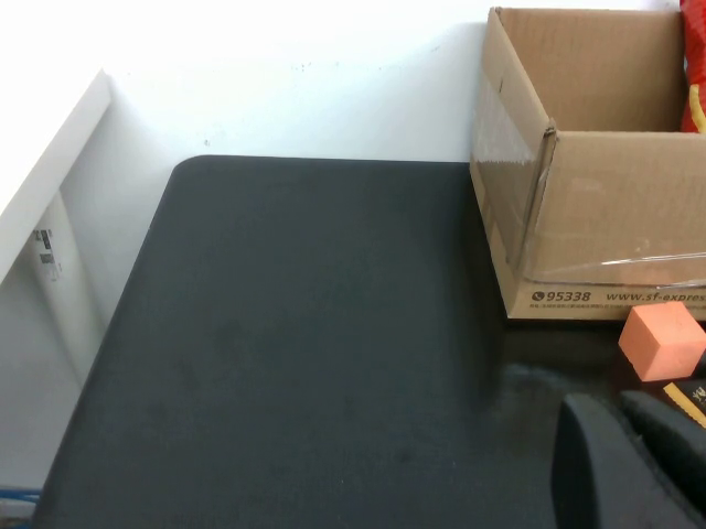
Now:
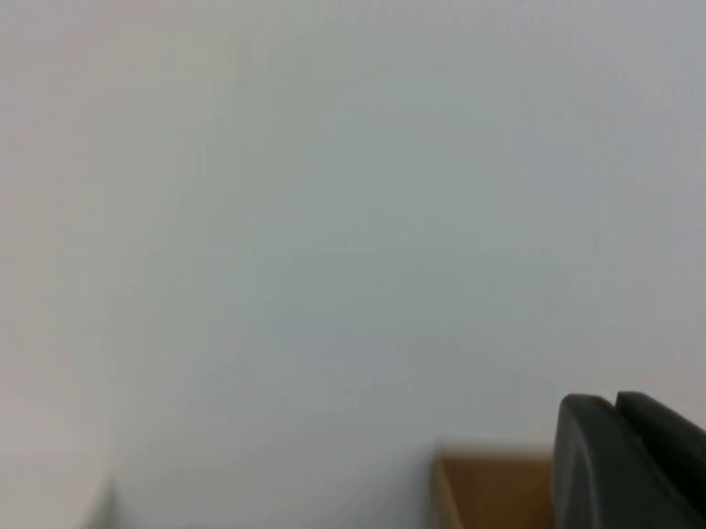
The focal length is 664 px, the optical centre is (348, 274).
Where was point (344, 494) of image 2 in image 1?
[384, 73]
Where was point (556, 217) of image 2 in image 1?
out of view
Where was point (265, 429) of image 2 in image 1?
out of view
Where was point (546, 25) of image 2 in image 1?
out of view
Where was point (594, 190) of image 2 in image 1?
out of view
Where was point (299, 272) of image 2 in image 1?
out of view
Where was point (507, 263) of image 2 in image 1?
out of view
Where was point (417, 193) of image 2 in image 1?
out of view
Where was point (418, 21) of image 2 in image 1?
out of view
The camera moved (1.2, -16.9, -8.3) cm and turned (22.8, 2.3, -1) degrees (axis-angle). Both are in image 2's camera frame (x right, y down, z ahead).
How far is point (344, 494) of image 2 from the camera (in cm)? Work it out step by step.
In image 1: (384, 73)
Lens distortion: small
With the camera's turn undone = (384, 73) rotated by (-22.8, -2.3, 1) degrees = (357, 344)
Shift in y = 344 - 494 = -150 px
Pixels from centre = 344 - 274 = 70 px
Depth = (focal length * move down - pixels from centre * move ahead) / shift = (664 * (-16.9) - 70 * (-8.3)) / (-150) = (-11221.6 - (-581)) / (-150) = -10640.6 / (-150) = 70.9 cm
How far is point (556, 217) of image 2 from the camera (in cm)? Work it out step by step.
In image 1: out of view, so can't triangulate
Depth ≈ 61.8 cm
